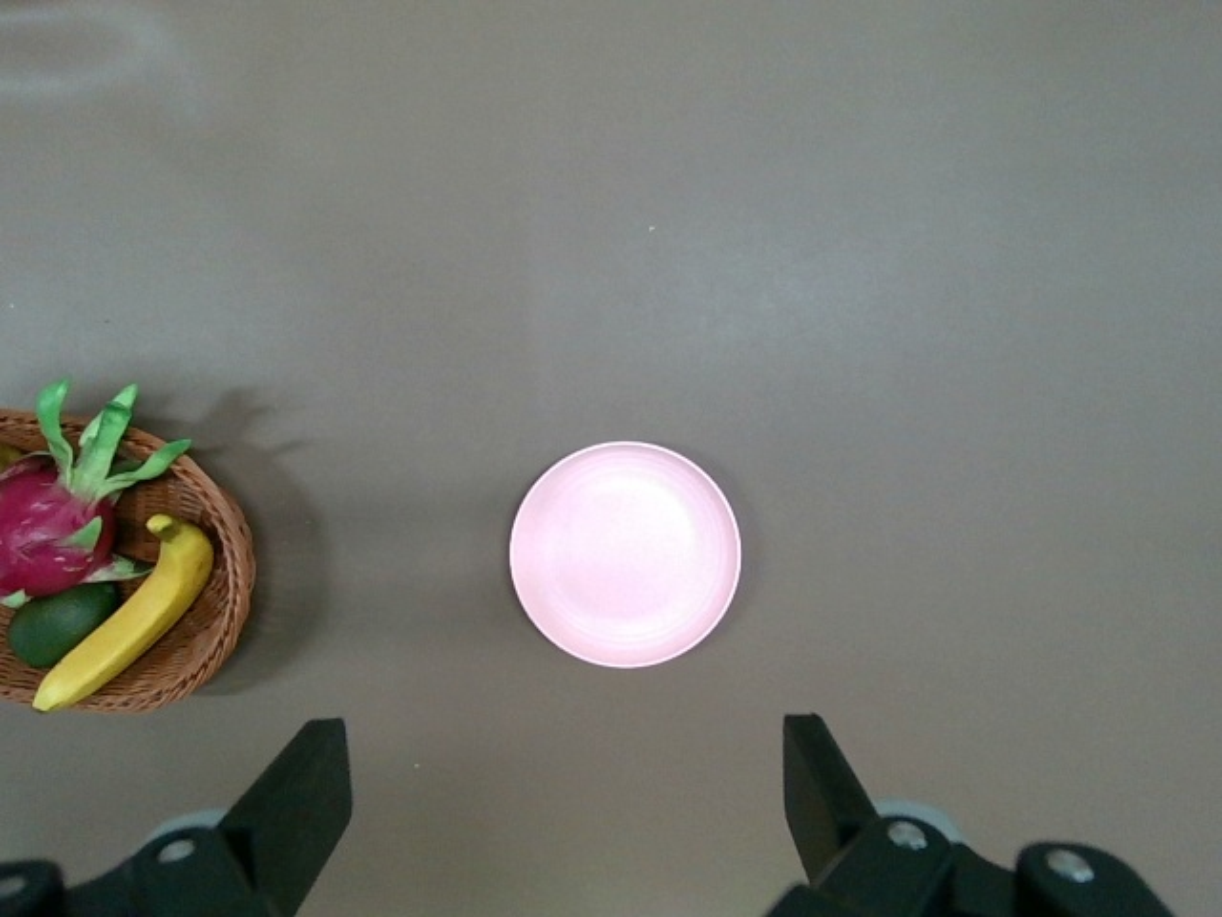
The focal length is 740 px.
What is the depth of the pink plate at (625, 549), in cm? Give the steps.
Physical span ≈ 19.7 cm
Opposite edges: (545, 635), (705, 474)
Span in the image = √((705 - 545)² + (635 - 474)²) = 227 px
Depth = focal length · physical span / span in the image = 740 · 19.7 / 227 = 64.2 cm
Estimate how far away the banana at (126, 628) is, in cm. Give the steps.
Physical span ≈ 17.2 cm
Opposite edges: (79, 700), (193, 526)
Span in the image = √((193 - 79)² + (700 - 526)²) = 208 px
Depth = focal length · physical span / span in the image = 740 · 17.2 / 208 = 61.2 cm
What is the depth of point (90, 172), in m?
0.63
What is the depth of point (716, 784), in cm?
67.2
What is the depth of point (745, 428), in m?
0.64
